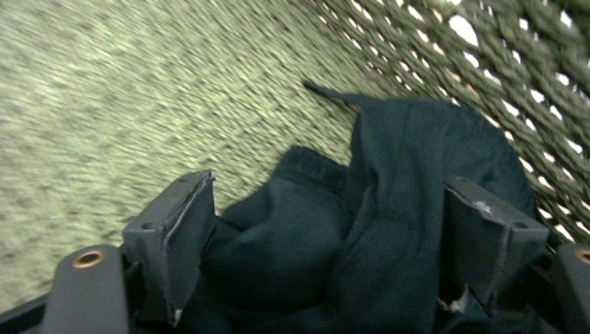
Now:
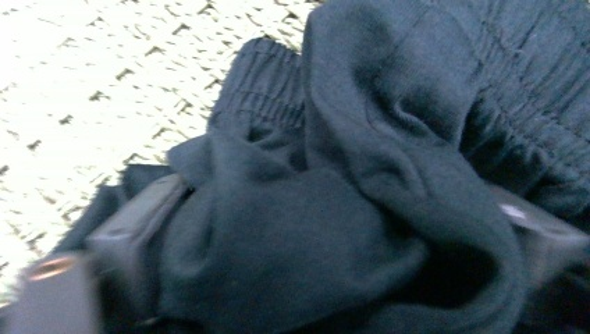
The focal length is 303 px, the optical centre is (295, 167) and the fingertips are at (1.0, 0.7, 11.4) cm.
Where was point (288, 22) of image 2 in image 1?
[314, 130]
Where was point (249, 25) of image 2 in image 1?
[287, 133]
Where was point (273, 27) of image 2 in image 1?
[302, 134]
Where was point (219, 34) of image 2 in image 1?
[267, 138]
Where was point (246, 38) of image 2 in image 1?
[286, 141]
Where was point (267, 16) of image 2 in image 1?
[298, 127]
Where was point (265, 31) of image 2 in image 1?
[296, 137]
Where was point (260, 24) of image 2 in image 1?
[294, 132]
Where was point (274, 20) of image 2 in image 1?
[302, 130]
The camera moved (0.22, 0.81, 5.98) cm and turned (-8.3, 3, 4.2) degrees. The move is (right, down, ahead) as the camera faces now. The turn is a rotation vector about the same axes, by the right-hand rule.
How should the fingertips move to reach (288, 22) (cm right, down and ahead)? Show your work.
Match in image 1: (314, 130)
Lens distortion: small
Corrected for the turn = (314, 130) rotated by (8.3, -3, -4.2) degrees = (294, 84)
Parallax in y = 84 - 22 = 62 px
Pixels from centre = 84 - 167 = -83 px
Depth = (focal length * move down - pixels from centre * move ahead) / parallax = (303 * 0.81 - (-83) * 5.98) / 62 = (245.43 - (-496.34)) / 62 = 741.77 / 62 = 12.0 cm
Right of the camera = (x - centre x) * depth / focal length = (288 - 295) * 12.0 / 303 = -0.3 cm
Down from the camera = (y - centre y) * depth / focal length = (22 - 167) * 12.0 / 303 = -5.7 cm
Offset = (right, down, depth) - fingertips = (-0.3, -5.7, 12.0) - (1.0, 0.7, 11.4) = (-1.3, -6.4, 0.6) cm
Between the fingers? no
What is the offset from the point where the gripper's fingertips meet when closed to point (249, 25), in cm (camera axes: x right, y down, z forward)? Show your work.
Match in image 1: (287, 133)
Lens distortion: small
Corrected for the turn = (287, 133) rotated by (8.3, -3, -4.2) degrees = (266, 89)
Parallax in y = 89 - 25 = 64 px
Pixels from centre = 89 - 167 = -78 px
Depth = (focal length * move down - pixels from centre * move ahead) / parallax = (303 * 0.81 - (-78) * 5.98) / 64 = (245.43 - (-466.44)) / 64 = 711.87 / 64 = 11.1 cm
Right of the camera = (x - centre x) * depth / focal length = (249 - 295) * 11.1 / 303 = -1.7 cm
Down from the camera = (y - centre y) * depth / focal length = (25 - 167) * 11.1 / 303 = -5.2 cm
Offset = (right, down, depth) - fingertips = (-1.7, -5.2, 11.1) - (1.0, 0.7, 11.4) = (-2.7, -5.9, -0.3) cm
Between the fingers? no
